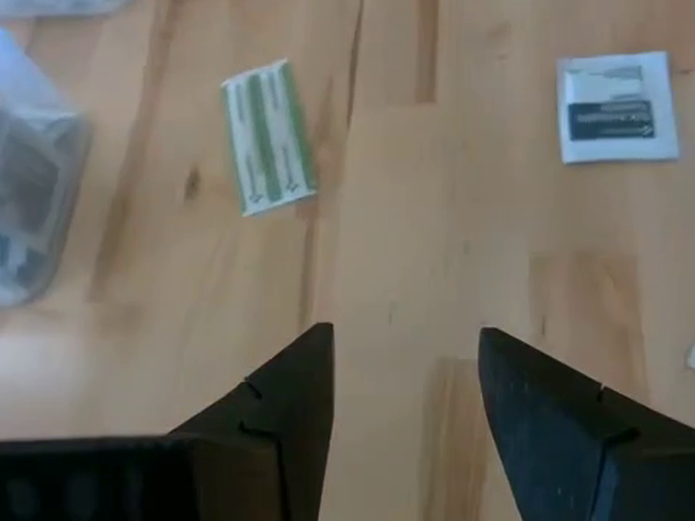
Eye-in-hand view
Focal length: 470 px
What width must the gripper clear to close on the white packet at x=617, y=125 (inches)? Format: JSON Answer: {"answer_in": 2.0}
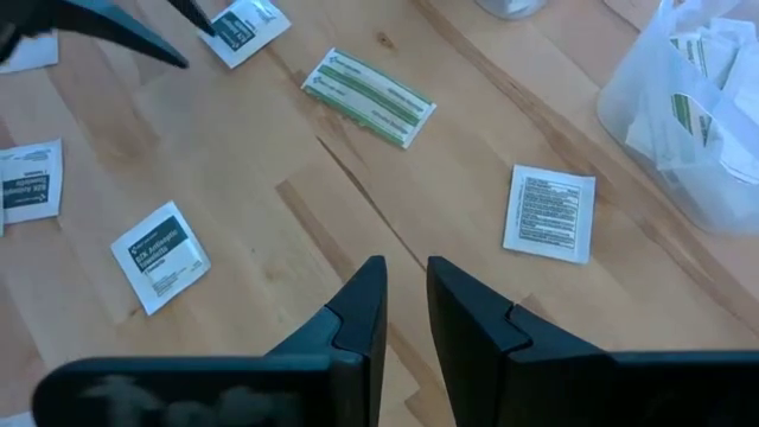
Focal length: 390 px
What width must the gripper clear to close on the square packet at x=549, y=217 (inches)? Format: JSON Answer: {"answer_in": 2.1}
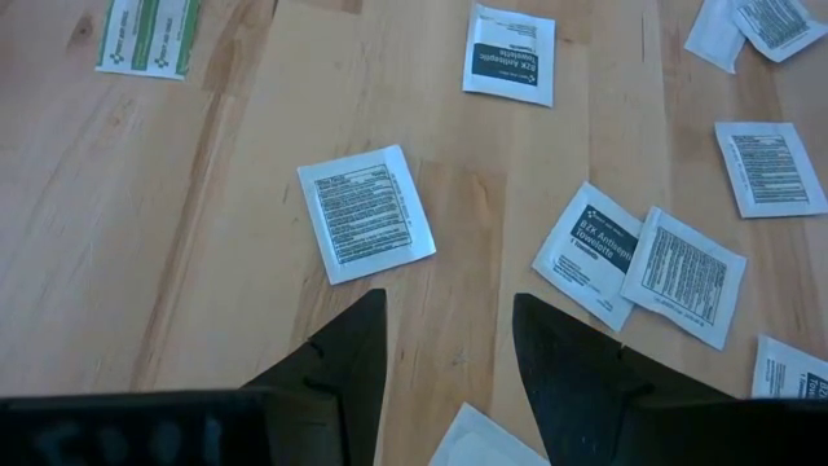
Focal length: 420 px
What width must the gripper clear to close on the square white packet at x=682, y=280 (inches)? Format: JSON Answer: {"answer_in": 2.2}
